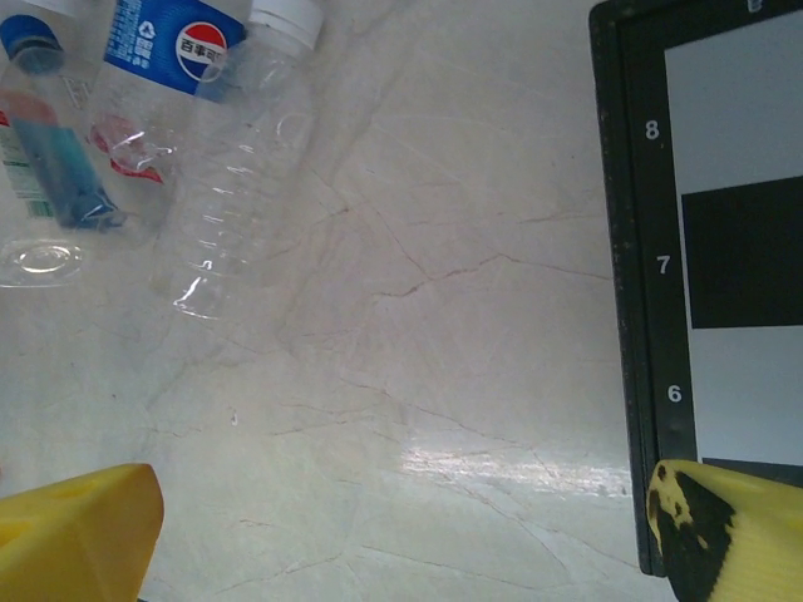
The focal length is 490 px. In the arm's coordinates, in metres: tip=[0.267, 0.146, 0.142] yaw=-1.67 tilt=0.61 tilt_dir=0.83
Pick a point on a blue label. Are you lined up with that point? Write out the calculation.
Blue label: pixel (166, 43)
Spot straight below the gripper: (555, 354)
Offset right in the picture ~ -0.166 m
Offset up in the picture ~ 0.142 m
Picture right, in the arm's axes = (cos(yaw), sin(yaw)) = (cos(-1.67), sin(-1.67)) = (-0.099, -0.995)
Picture up, in the arm's axes = (-sin(yaw), cos(yaw)) = (0.995, -0.099)
Move = offset right * picture right + offset up * picture up = -0.166 * (-0.099, -0.995) + 0.142 * (0.995, -0.099) = (0.158, 0.151) m
Target = tip + move = (0.267, 0.146) + (0.158, 0.151) = (0.425, 0.297) m
Distance to move = sqrt(0.158**2 + 0.151**2) = 0.219 m
Lined up (within 0.02 m)? 0.219 >= 0.02, so no
